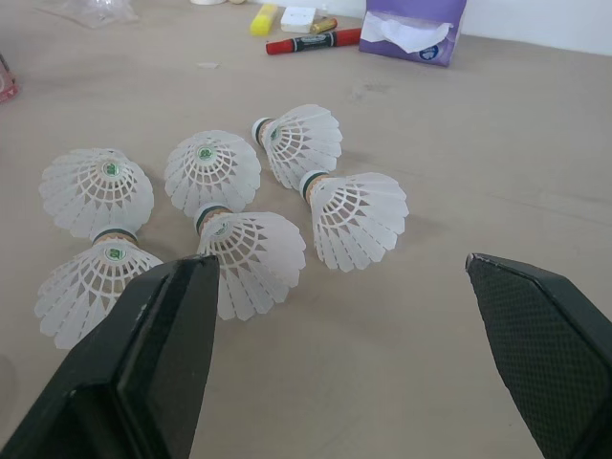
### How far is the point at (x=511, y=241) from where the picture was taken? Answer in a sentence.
I'd say 0.241 metres.

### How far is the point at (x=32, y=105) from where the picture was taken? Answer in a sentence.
I'd say 0.370 metres.

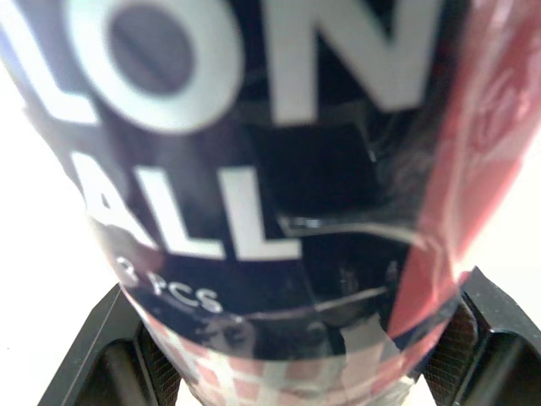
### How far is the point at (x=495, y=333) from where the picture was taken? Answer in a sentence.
I'd say 0.056 metres.

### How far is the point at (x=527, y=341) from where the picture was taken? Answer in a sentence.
I'd say 0.055 metres.

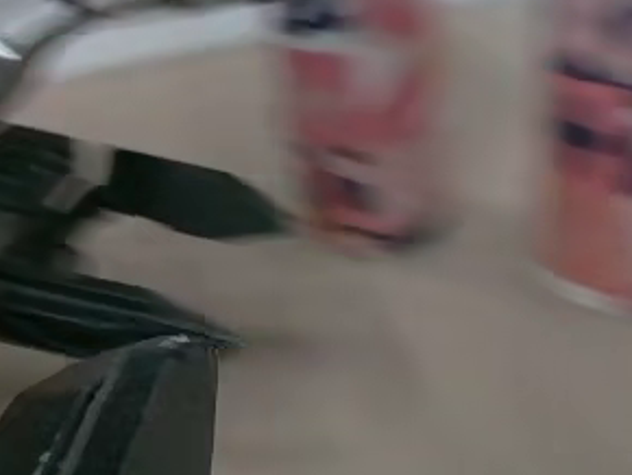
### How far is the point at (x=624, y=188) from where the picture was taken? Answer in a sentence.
I'd say 0.287 metres.

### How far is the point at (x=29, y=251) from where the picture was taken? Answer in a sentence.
I'd say 0.300 metres.

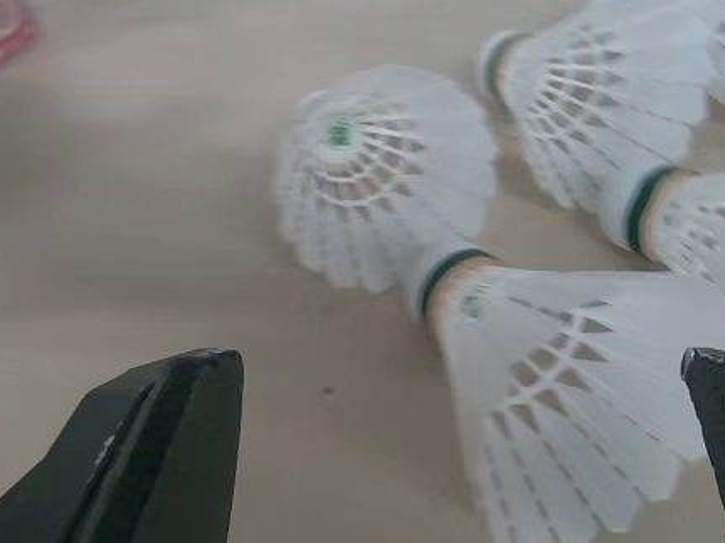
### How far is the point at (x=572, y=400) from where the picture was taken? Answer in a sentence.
I'd say 0.125 metres.

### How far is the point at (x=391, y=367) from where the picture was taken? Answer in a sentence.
I'd say 0.167 metres.

